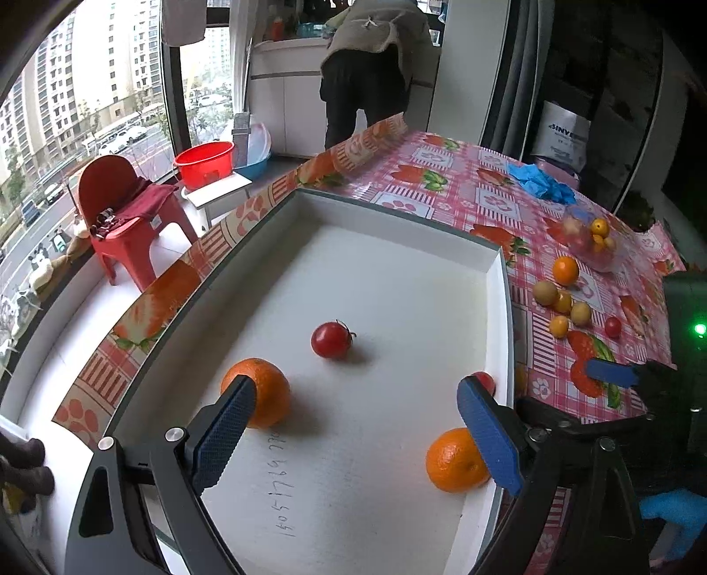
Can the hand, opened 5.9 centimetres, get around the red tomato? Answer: Yep
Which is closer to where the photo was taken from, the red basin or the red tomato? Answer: The red tomato
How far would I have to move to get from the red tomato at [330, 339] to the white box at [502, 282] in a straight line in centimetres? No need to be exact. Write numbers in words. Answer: Fourteen centimetres
